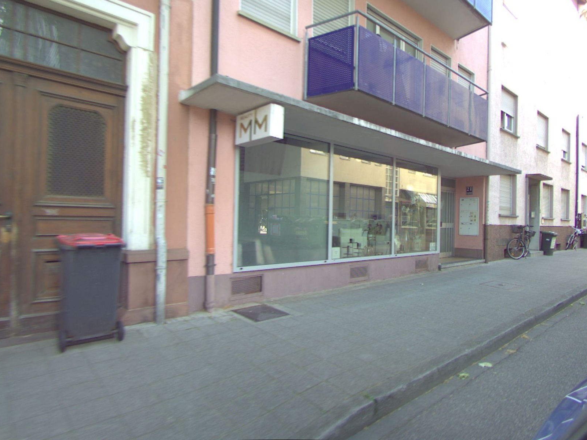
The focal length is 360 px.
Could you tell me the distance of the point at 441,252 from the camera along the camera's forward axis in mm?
9294

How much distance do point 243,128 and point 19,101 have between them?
8.54 feet

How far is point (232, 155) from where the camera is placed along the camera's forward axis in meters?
5.20

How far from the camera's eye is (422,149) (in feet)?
24.9

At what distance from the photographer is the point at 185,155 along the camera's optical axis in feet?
15.5

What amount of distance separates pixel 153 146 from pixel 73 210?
116cm

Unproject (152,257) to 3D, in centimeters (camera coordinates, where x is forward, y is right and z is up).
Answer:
(434, -170, -44)

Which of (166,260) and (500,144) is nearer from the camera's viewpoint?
(166,260)

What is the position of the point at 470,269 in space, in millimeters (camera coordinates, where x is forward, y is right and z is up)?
(9329, 4478, -1206)

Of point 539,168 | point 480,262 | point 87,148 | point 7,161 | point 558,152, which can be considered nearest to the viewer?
point 7,161

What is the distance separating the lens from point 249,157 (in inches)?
237

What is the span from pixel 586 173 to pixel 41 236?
2479 cm

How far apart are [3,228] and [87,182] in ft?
3.03

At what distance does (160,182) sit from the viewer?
437cm

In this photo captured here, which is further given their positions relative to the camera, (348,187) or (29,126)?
(348,187)

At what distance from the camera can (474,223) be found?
1139 centimetres

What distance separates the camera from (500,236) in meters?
12.0

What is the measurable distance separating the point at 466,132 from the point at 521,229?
628 cm

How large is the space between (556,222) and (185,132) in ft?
57.1

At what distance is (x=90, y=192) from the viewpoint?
4166 mm

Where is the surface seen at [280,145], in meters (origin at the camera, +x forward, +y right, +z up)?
(6.38, -0.23, 1.26)

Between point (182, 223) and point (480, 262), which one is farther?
point (480, 262)

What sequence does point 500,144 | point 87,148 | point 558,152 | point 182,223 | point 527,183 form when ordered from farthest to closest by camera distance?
1. point 558,152
2. point 527,183
3. point 500,144
4. point 182,223
5. point 87,148
